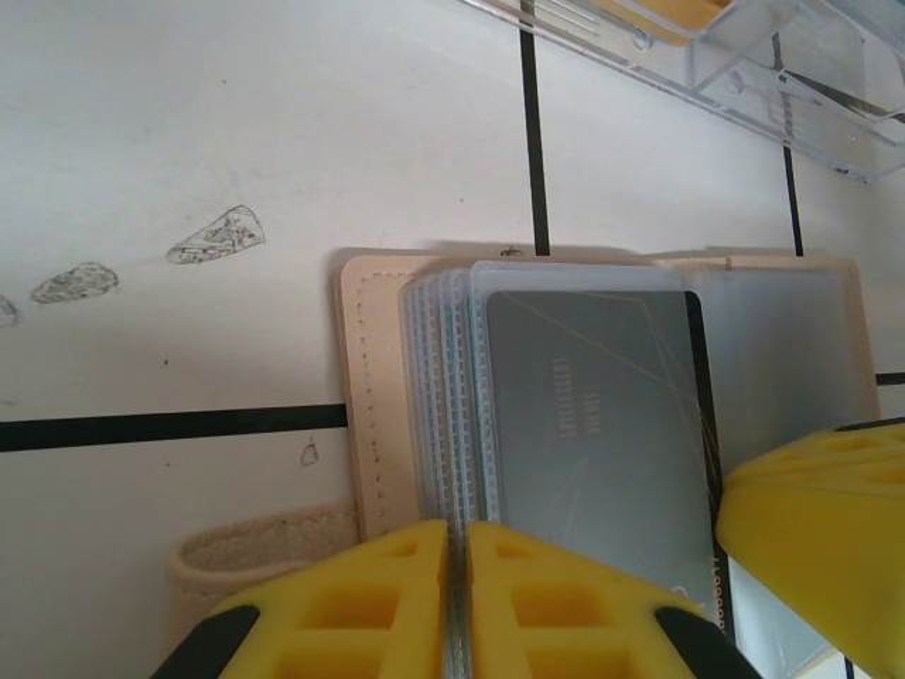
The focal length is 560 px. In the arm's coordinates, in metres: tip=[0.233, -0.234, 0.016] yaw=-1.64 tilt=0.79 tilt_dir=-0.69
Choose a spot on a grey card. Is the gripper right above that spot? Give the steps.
Grey card: at (601, 382)
Going straight down, the gripper lands at: (433, 537)
Gap right in the picture ≈ 0.030 m
Gap up in the picture ≈ 0.028 m
Picture right, in the arm's axes = (cos(yaw), sin(yaw)) = (cos(-1.64), sin(-1.64)) = (-0.069, -0.998)
Picture up, in the arm's axes = (-sin(yaw), cos(yaw)) = (0.998, -0.069)
Move = gap right × picture right + gap up × picture up = 0.030 × (-0.069, -0.998) + 0.028 × (0.998, -0.069) = (0.026, -0.032) m
Goal = tip + move = (0.233, -0.234) + (0.026, -0.032) = (0.259, -0.266) m
Length of the move = √(0.026² + (-0.032)²) = 0.041 m
Lined up (within 0.02 m)? 0.041 ≥ 0.02, so no
